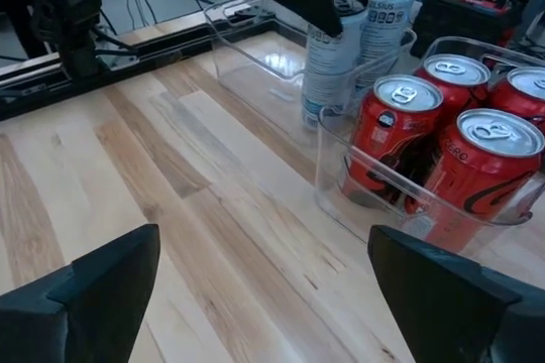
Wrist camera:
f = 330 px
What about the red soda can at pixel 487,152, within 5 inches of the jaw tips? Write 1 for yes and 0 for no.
0
